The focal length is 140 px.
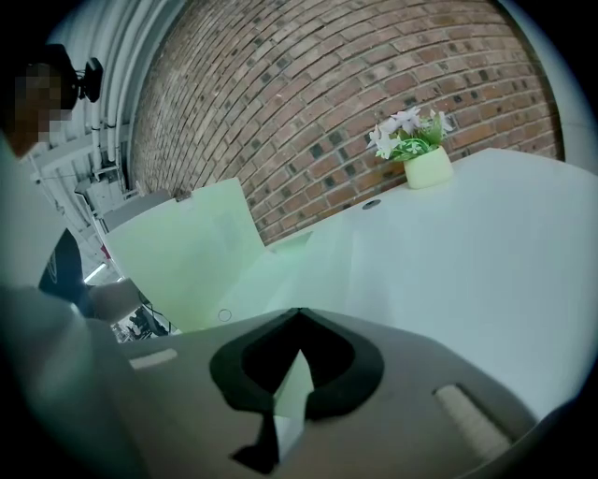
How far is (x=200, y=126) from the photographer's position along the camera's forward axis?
52.2 centimetres

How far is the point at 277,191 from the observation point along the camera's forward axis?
0.583 meters

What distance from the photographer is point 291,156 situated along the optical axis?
0.486 metres

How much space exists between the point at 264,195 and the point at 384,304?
0.605 m

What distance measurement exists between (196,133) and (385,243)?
952mm

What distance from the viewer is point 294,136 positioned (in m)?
0.442

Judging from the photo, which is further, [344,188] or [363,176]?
[344,188]

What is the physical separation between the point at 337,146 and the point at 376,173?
158 mm

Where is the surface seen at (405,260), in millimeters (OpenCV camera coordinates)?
(142, 30, 161)

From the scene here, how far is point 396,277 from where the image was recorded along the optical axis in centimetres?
14.9

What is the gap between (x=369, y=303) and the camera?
0.462 feet

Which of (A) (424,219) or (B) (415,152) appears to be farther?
(B) (415,152)

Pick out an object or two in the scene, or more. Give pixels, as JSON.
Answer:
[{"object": "raised cover", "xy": [182, 252]}]

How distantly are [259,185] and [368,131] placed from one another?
0.477 meters

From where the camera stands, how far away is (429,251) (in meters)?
0.146

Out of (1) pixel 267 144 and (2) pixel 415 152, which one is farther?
(1) pixel 267 144

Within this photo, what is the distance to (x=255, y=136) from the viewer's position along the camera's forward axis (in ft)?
1.583

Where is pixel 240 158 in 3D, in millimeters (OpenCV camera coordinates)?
(-262, -355, 556)
